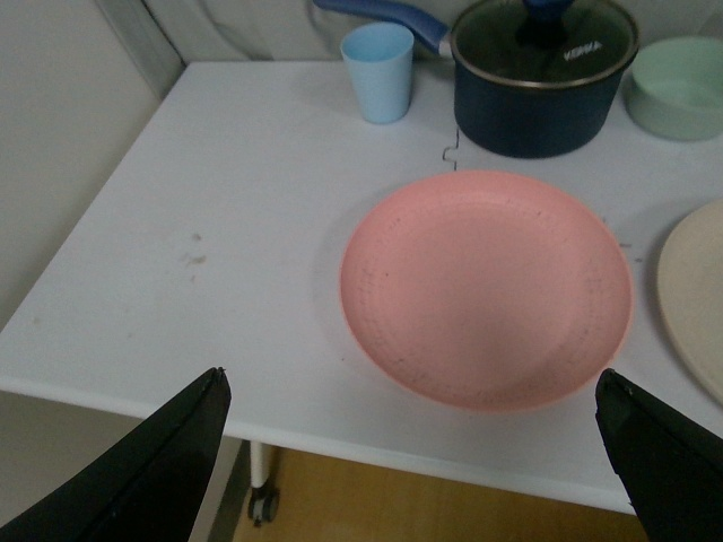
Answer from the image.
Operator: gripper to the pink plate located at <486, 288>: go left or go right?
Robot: Right.
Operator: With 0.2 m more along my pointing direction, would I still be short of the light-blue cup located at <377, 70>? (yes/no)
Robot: Yes.
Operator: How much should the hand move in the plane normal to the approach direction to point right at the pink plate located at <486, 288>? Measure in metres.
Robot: Right by 0.098 m / down by 0.132 m.
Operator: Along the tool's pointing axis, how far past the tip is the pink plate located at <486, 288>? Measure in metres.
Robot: 0.252 m.
